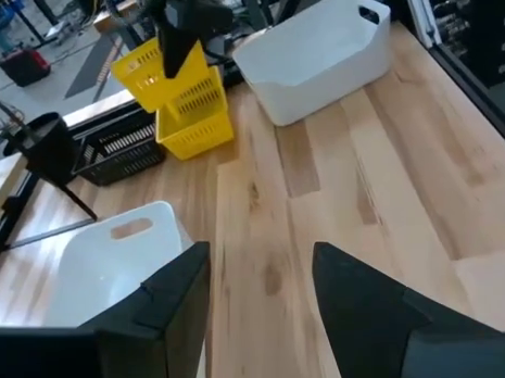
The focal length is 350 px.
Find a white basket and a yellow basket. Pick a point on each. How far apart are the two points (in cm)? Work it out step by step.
White basket: pixel (320, 54), depth ≈ 56.4 cm
Yellow basket: pixel (185, 140), depth ≈ 52.5 cm
Difference across the image ≈ 25.7 cm
Depth difference = 56.4 - 52.5 = 3.9 cm
Distance = √(difference across the image² + depth difference²) = √(25.7² + 3.9²) = 26.0 cm
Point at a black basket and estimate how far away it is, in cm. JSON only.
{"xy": [110, 142], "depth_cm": 66.3}
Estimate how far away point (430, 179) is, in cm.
36.0
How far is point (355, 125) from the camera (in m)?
0.458
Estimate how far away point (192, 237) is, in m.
0.442
